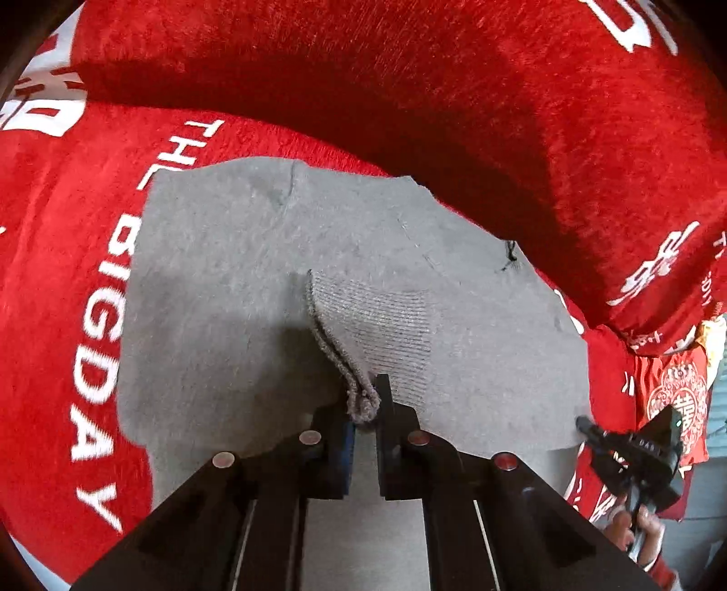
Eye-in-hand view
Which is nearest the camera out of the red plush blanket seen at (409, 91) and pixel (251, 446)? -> pixel (251, 446)
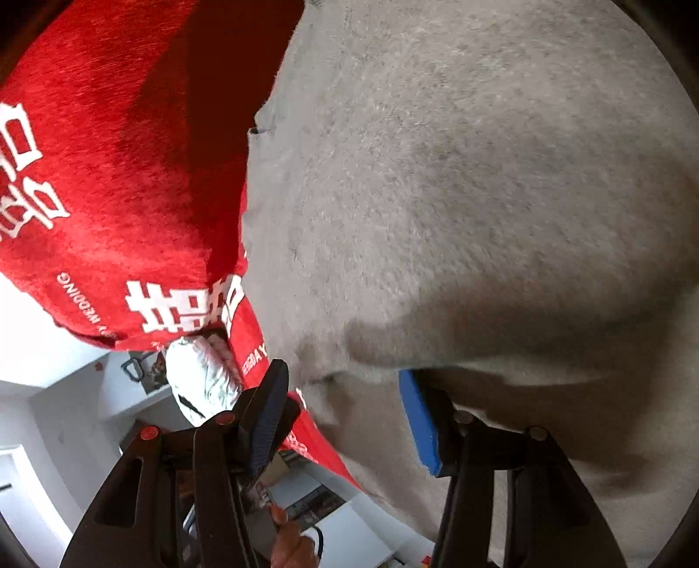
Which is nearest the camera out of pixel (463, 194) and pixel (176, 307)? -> pixel (463, 194)
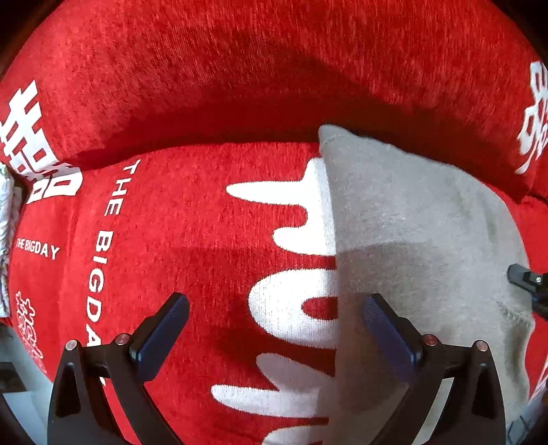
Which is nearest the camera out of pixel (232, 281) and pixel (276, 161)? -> pixel (232, 281)
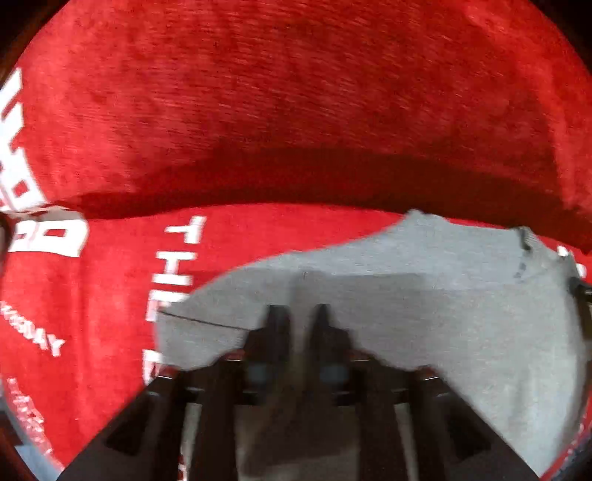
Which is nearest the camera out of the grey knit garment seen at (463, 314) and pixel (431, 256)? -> grey knit garment seen at (463, 314)
